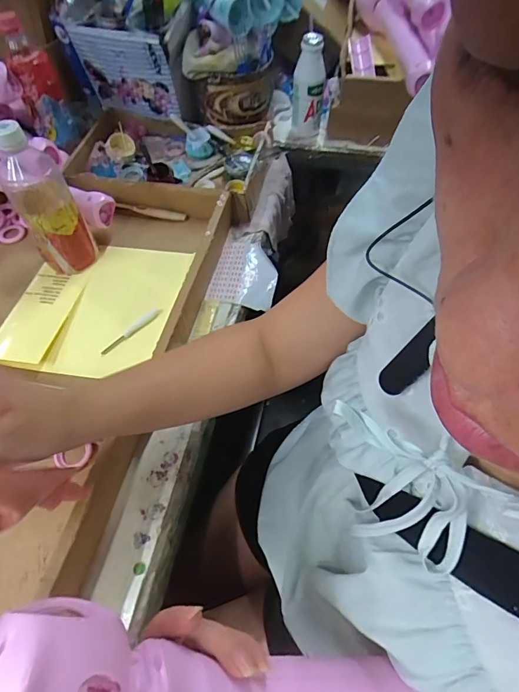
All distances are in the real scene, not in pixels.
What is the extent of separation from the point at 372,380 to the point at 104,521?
0.295 m

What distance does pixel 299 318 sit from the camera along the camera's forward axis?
1.212 ft

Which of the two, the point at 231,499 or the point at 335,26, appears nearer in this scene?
the point at 231,499

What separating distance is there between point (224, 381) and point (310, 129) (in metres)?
0.575

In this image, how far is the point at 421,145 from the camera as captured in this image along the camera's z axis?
0.777 ft

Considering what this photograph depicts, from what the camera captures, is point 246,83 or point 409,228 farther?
point 246,83

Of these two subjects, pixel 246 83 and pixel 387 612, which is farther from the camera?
pixel 246 83

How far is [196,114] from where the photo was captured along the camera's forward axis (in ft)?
2.353

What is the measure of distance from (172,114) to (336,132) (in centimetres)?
28.0

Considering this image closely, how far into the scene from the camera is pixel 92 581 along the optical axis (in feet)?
1.226

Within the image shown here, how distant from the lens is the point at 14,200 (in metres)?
0.514

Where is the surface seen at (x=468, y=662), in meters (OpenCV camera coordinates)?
(0.113, 0.172, 0.229)

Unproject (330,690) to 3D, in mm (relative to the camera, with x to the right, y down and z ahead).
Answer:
(44, 213, 261)

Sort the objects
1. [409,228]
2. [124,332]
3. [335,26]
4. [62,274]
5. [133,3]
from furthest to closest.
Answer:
[335,26] → [133,3] → [62,274] → [124,332] → [409,228]

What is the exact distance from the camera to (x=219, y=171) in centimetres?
68.6

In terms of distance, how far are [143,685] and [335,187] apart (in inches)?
39.64

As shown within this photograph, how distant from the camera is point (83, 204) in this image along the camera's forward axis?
0.559m

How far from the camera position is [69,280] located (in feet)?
1.849

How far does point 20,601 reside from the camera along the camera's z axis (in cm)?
36.8

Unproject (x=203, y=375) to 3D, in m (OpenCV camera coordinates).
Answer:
(-0.047, 0.025, 0.355)

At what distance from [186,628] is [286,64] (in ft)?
3.038

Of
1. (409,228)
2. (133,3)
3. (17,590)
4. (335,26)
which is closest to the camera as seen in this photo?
(409,228)

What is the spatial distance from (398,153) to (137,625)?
1.345 ft
